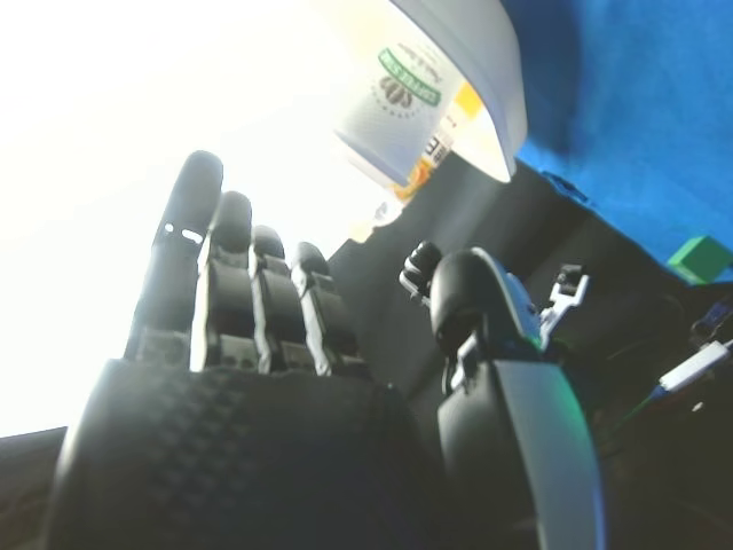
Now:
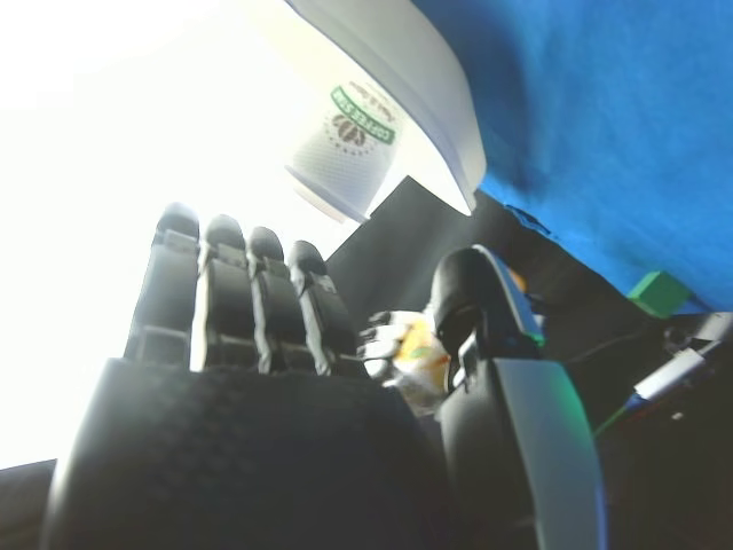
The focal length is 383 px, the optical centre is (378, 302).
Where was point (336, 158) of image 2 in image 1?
[383, 121]
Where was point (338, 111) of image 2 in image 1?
[385, 73]
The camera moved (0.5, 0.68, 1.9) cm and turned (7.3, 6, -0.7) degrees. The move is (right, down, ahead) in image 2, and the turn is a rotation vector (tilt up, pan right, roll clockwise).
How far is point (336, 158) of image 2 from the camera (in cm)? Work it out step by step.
In image 1: (383, 121)
Lens distortion: small
Without the rotation = (383, 121) rotated by (-7.3, -6, 0.7) degrees = (345, 177)
Shift in y = 177 - 158 = 19 px
Pixels from centre = 177 - 302 = -125 px
Depth = (focal length * move down - pixels from centre * move ahead) / shift = (383 * 0.68 - (-125) * 1.9) / 19 = (260.44 - (-237.5)) / 19 = 497.94 / 19 = 26.2 cm
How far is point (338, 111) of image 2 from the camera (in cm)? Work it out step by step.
In image 1: (385, 73)
Lens distortion: small
Without the rotation = (385, 73) rotated by (-7.3, -6, 0.7) degrees = (348, 134)
Shift in y = 134 - 111 = 23 px
Pixels from centre = 134 - 302 = -168 px
Depth = (focal length * move down - pixels from centre * move ahead) / shift = (383 * 0.68 - (-168) * 1.9) / 23 = (260.44 - (-319.2)) / 23 = 579.64 / 23 = 25.2 cm
